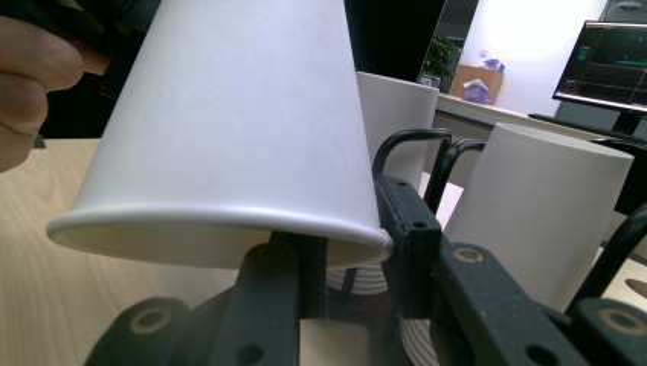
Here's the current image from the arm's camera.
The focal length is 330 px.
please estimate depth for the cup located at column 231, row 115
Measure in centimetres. around 6.6 cm
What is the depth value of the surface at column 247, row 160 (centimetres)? around 6.3 cm
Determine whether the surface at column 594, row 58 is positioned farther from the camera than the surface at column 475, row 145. yes
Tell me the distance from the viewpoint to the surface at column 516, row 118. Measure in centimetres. around 145.8 cm
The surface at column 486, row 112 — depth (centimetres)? around 154.8 cm
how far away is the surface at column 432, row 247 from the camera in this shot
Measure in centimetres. around 7.4 cm
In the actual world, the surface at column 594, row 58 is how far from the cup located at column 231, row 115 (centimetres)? around 180.0 cm
